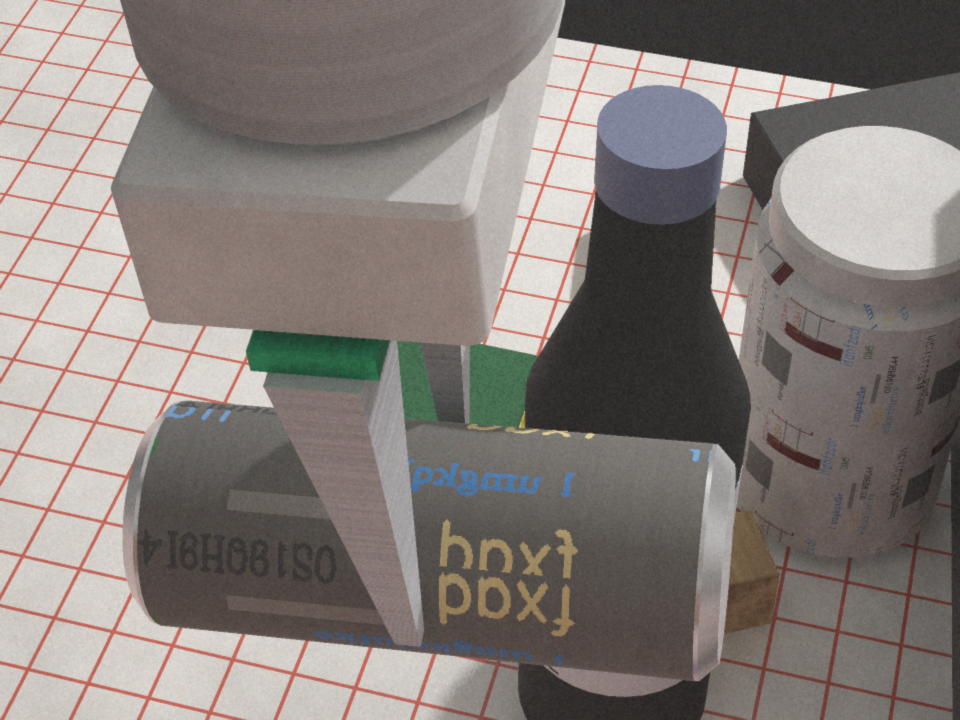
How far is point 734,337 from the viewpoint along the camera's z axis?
719 millimetres

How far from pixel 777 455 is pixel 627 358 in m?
0.157

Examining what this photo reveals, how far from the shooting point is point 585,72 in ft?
2.711

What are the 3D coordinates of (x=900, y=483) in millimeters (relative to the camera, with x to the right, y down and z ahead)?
(135, 40, 617)

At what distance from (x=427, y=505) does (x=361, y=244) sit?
125mm

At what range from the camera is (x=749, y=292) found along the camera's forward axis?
0.604 m

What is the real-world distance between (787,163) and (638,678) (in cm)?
16.1

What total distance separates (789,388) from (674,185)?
172mm

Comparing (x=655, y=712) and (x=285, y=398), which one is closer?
(x=285, y=398)

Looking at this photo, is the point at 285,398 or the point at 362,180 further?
the point at 285,398

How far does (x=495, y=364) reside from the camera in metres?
0.672

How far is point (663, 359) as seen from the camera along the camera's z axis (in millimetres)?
476

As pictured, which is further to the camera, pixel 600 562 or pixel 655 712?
pixel 655 712

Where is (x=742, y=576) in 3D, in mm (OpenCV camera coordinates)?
(83, 68, 609)

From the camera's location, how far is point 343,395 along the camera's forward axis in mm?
325

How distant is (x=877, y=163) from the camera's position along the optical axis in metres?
0.582

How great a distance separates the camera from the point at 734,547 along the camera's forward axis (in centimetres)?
61.7

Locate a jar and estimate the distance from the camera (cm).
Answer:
(853,342), 56.8 cm
